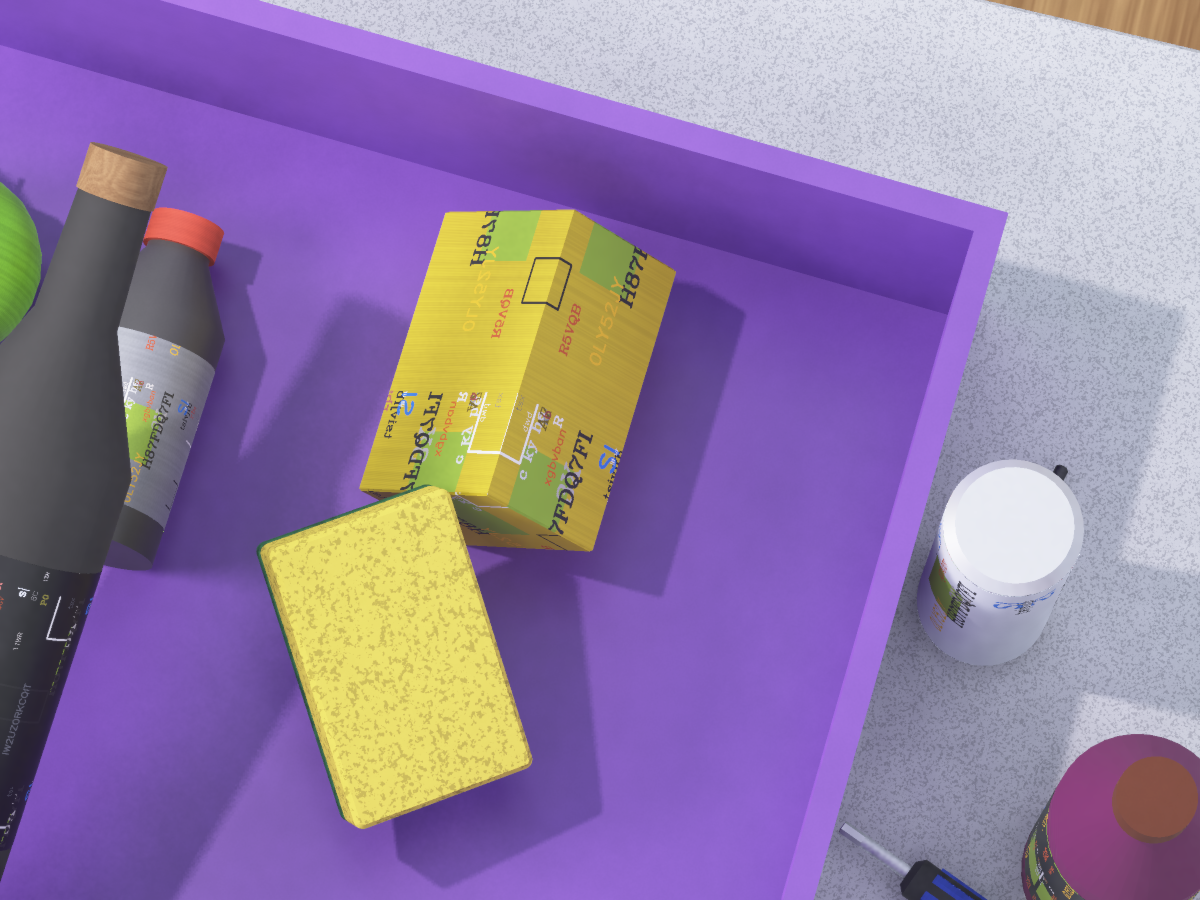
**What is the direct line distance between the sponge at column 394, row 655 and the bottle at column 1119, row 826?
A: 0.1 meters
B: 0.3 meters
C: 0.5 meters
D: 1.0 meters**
B

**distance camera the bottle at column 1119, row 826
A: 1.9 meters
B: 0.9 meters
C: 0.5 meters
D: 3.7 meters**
A

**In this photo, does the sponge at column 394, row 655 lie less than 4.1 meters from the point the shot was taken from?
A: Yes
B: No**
A

